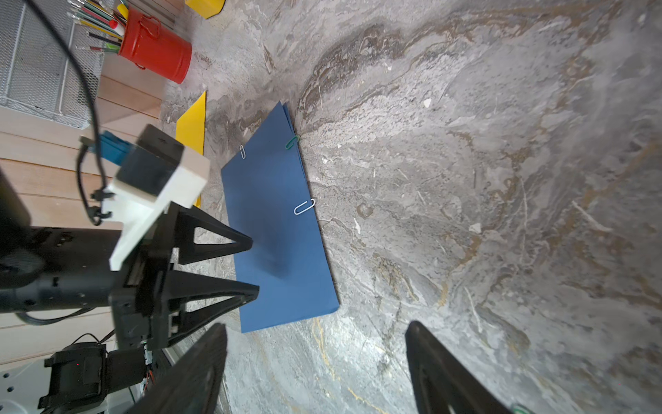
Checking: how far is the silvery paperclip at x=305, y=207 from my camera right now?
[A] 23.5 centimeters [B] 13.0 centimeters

A

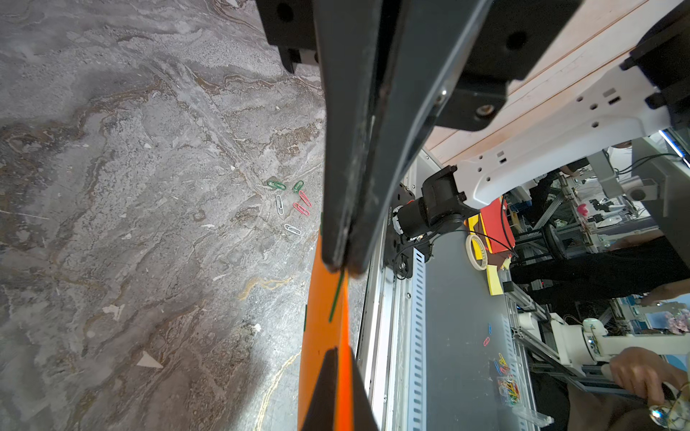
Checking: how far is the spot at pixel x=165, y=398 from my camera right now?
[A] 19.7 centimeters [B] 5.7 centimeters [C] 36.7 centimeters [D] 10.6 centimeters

A

